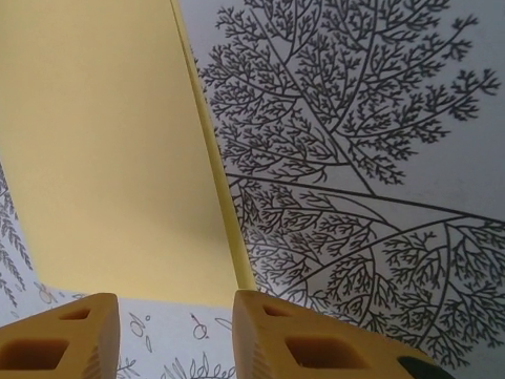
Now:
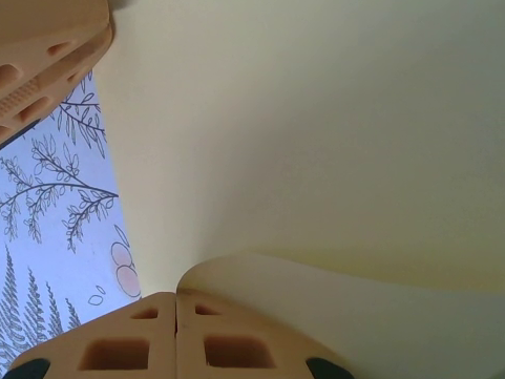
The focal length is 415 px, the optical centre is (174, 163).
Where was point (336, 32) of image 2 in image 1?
out of view
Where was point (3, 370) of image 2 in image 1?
out of view
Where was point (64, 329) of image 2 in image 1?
out of view
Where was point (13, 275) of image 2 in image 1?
out of view
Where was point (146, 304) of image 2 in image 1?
on the gripper
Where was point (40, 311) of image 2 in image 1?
out of view
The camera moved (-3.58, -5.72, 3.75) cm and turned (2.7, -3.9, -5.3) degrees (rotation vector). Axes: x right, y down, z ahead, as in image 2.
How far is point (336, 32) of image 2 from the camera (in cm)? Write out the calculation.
Match in image 1: out of view, so can't triangulate
Depth by eye: about 6.4 cm
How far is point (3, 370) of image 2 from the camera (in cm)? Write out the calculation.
Match in image 1: out of view, so can't triangulate
Depth by eye: about 21.1 cm
